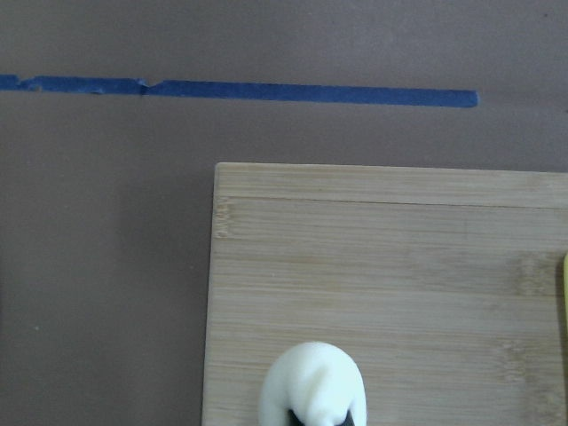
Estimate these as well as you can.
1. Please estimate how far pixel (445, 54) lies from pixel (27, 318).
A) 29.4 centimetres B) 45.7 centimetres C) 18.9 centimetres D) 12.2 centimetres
A) 29.4 centimetres
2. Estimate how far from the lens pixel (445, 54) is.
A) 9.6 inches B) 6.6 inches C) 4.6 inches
A) 9.6 inches
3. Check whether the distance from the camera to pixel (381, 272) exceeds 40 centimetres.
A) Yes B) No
B) No
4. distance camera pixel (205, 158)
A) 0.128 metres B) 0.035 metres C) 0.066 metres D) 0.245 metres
D) 0.245 metres
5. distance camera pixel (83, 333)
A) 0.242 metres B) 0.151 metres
A) 0.242 metres
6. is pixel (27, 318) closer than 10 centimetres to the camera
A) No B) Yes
A) No
